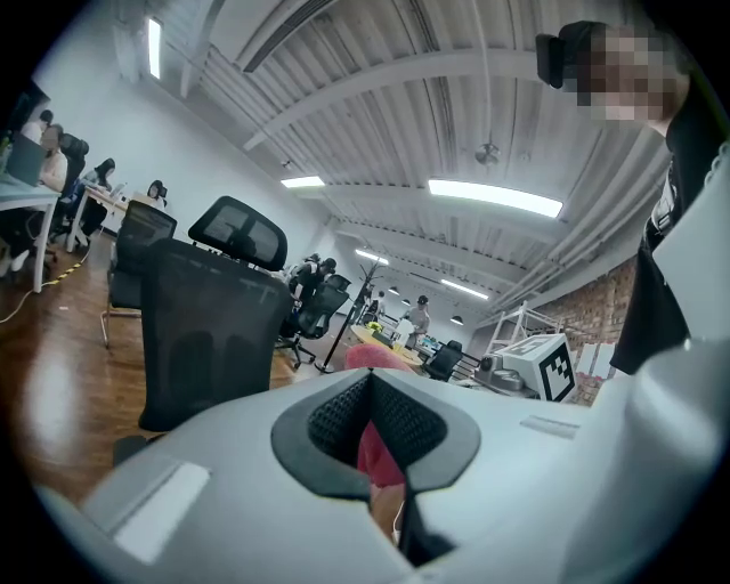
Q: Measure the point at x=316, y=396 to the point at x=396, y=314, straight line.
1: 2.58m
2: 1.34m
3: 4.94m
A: 3
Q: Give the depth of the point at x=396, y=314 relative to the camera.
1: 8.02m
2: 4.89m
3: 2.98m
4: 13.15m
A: 2
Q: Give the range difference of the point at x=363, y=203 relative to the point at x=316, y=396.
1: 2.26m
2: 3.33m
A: 2
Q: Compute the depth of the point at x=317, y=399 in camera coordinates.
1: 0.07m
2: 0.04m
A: 1
